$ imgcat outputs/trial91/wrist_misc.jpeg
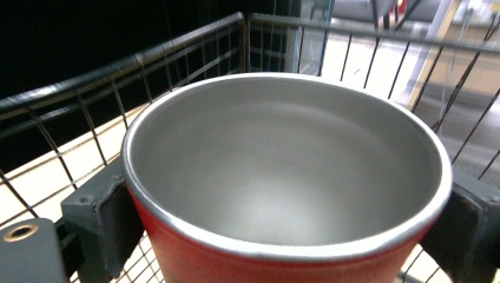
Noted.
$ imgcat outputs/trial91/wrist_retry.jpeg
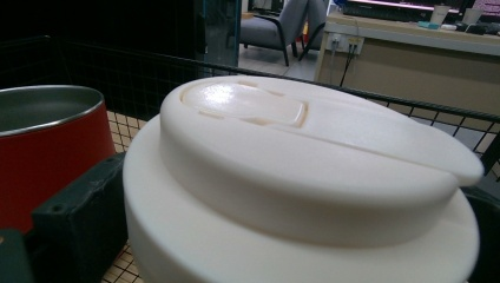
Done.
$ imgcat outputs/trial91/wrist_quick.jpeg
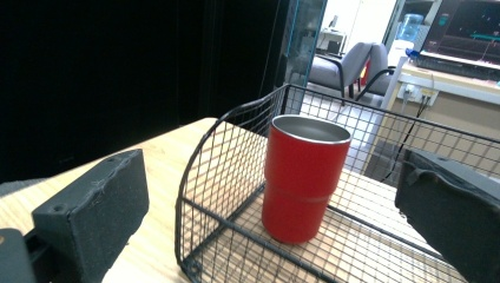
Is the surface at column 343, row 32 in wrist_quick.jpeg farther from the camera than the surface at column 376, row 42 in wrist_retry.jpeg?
Yes
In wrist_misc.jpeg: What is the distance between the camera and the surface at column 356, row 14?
Roughly 263.0 cm
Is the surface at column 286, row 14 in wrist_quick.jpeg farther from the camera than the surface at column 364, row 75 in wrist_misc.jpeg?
No
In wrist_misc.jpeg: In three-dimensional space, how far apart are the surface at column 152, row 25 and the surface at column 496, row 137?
Roughly 180.0 cm
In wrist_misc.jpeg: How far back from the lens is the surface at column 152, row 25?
Roughly 105.4 cm
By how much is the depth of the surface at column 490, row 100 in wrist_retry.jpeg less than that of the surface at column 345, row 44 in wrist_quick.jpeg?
313.2 cm
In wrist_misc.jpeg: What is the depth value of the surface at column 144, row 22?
Roughly 102.6 cm
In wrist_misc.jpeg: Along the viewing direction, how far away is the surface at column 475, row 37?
Roughly 100.9 cm
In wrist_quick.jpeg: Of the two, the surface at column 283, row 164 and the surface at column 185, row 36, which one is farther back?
The surface at column 185, row 36
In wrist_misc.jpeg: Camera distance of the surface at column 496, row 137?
Roughly 135.9 cm
